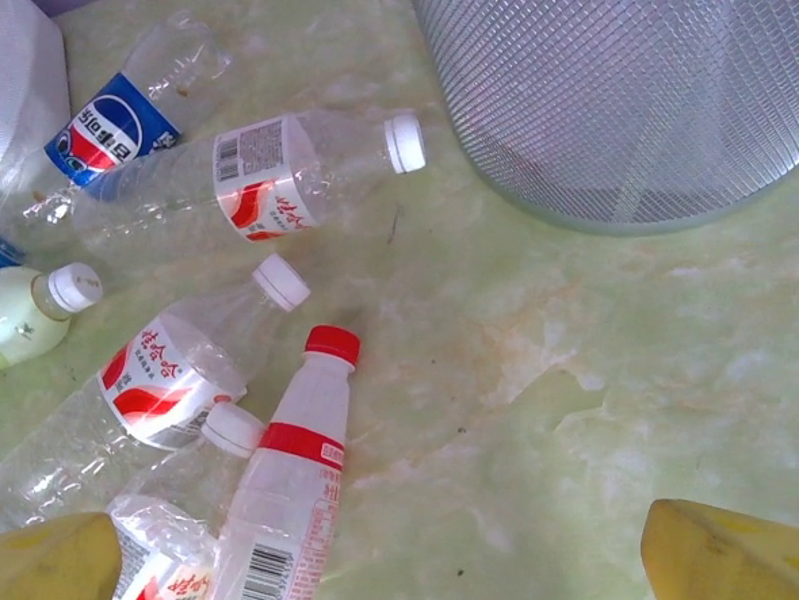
Operator: If the wrist camera rolled 180 degrees about its lens axis, on which side of the blue-labelled bottle at 102,136 would the red-capped bottle at 287,503 appear, left or right?
[a] right
[b] left
Robot: [b]
Operator: If the camera were level and pointing due north, would the blue-labelled bottle at 102,136 be toward the east or west?
[a] west
[b] east
Robot: [a]
